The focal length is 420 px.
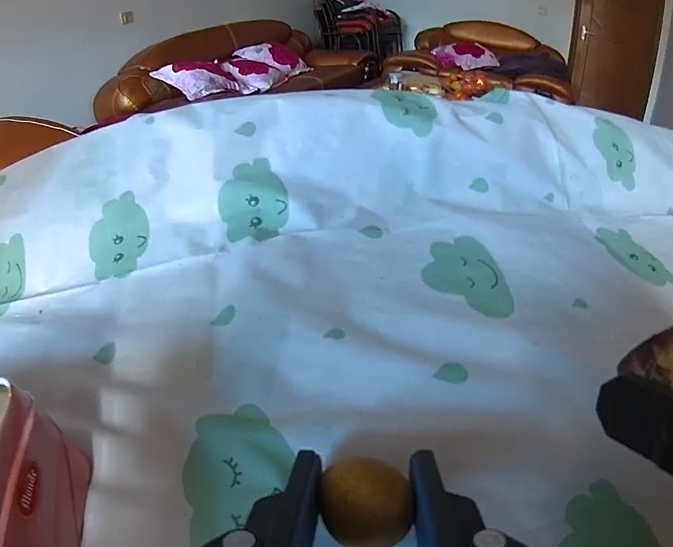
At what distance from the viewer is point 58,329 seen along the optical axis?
0.191 m

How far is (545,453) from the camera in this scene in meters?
0.121

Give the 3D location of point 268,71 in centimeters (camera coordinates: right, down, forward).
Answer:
(-44.6, -132.2, 241.9)

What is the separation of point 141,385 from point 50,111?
2526 millimetres

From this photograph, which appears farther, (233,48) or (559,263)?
(233,48)

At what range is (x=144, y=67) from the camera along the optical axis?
2091 millimetres

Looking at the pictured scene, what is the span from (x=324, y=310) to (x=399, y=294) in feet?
0.123

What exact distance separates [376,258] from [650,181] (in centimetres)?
25.9

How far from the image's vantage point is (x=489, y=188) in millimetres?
265

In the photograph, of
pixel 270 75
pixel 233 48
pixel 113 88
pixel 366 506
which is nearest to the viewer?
pixel 366 506

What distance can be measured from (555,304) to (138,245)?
0.241 metres

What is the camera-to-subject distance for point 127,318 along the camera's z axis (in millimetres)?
193

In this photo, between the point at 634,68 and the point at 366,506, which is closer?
the point at 366,506

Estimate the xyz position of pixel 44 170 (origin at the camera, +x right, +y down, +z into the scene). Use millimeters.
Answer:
(-220, -91, 251)

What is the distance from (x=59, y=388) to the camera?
0.157 meters

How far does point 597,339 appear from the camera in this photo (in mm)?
162

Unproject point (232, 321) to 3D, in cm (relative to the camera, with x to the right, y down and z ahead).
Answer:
(-4.7, 2.1, 18.2)

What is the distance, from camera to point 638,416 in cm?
7.6

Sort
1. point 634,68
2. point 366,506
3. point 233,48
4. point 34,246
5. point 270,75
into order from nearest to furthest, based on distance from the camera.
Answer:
point 366,506 → point 34,246 → point 270,75 → point 233,48 → point 634,68

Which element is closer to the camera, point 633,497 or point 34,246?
point 633,497

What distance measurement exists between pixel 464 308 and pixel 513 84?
323.1 cm

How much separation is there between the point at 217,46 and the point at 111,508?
3022mm

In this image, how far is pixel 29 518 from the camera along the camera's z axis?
0.268ft
